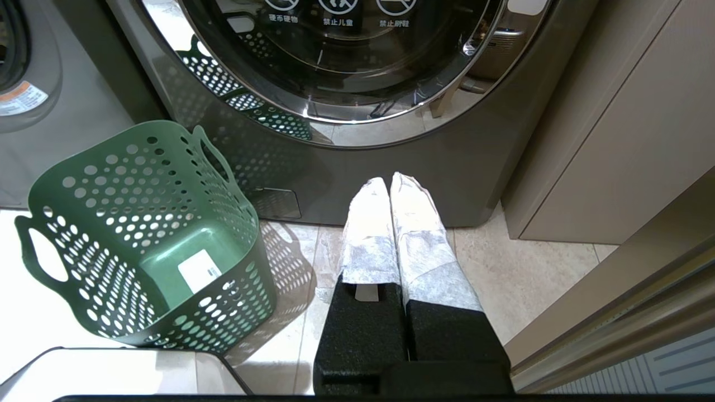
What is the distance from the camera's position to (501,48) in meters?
0.49

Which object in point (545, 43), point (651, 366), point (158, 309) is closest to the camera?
point (651, 366)

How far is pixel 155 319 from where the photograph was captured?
2.389 ft

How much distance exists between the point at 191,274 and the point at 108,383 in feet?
1.20

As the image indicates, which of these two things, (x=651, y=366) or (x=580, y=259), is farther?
(x=580, y=259)

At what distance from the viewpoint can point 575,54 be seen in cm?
56.7

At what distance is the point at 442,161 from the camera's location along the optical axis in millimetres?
685

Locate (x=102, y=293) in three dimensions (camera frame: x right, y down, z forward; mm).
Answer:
(-421, 153, 584)

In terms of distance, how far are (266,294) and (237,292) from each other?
10.0cm

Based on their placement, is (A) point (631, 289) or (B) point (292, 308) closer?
(A) point (631, 289)

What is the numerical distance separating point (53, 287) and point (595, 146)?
836mm

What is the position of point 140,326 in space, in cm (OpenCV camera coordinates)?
(-39.1, 22.5, 63.7)

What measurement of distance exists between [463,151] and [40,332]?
0.94 meters

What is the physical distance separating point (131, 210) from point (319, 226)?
1.334 ft

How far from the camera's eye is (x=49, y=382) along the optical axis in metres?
0.47

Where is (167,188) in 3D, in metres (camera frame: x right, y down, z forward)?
(-0.418, -0.025, 0.780)

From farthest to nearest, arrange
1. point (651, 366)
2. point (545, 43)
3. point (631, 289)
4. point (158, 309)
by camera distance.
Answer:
point (158, 309) > point (545, 43) > point (631, 289) > point (651, 366)

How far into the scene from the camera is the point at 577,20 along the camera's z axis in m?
0.48

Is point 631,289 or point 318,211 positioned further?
point 318,211

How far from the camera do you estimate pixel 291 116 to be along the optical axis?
59.9 cm

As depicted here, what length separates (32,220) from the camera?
53.0 cm

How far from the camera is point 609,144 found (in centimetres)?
60.3

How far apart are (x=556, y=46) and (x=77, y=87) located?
0.77 meters
